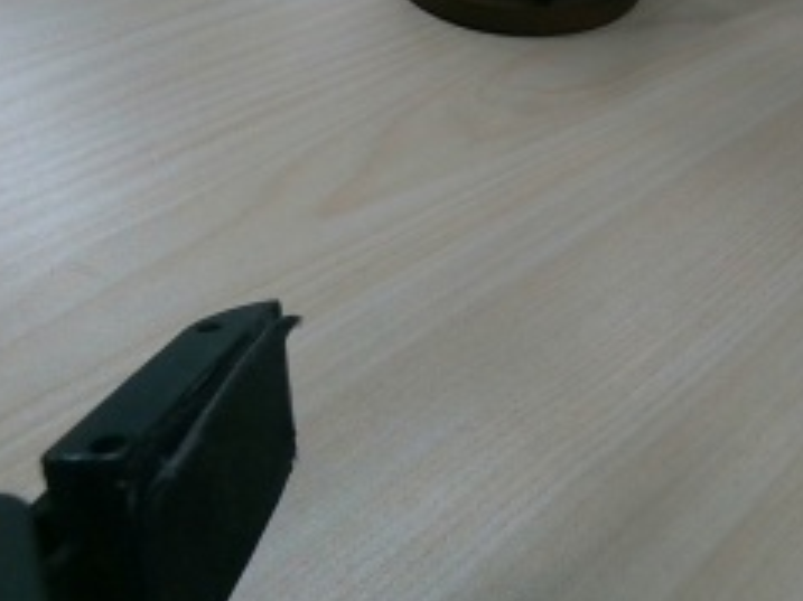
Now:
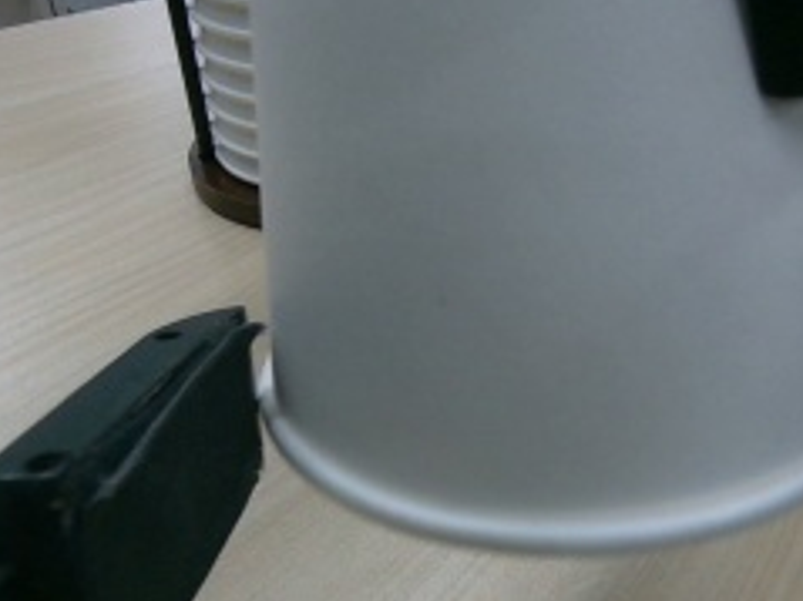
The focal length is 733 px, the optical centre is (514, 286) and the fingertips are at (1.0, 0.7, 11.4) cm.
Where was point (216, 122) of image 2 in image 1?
out of view
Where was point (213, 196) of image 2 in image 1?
out of view
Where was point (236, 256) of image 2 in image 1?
[441, 51]
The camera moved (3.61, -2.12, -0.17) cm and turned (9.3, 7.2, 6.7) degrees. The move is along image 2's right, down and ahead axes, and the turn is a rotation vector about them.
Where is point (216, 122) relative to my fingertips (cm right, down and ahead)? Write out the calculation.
Match in image 1: out of view, so can't triangulate
Estimated depth: about 28.2 cm
Right of the camera = (x - centre x) * depth / focal length = (216 - 514) * 28.2 / 733 = -11.5 cm
Down from the camera = (y - centre y) * depth / focal length = (122 - 286) * 28.2 / 733 = -6.3 cm
Offset = (right, down, depth) - fingertips = (-11.5, -6.3, 28.2) - (1.0, 0.7, 11.4) = (-12.5, -7.0, 16.8) cm
Would the fingertips close on that exact spot? no
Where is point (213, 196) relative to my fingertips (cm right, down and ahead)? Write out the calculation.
Match in image 1: out of view, so can't triangulate
Estimated depth: about 28.8 cm
Right of the camera = (x - centre x) * depth / focal length = (213 - 514) * 28.8 / 733 = -11.8 cm
Down from the camera = (y - centre y) * depth / focal length = (196 - 286) * 28.8 / 733 = -3.5 cm
Offset = (right, down, depth) - fingertips = (-11.8, -3.5, 28.8) - (1.0, 0.7, 11.4) = (-12.8, -4.2, 17.4) cm
Would the fingertips close on that exact spot? no
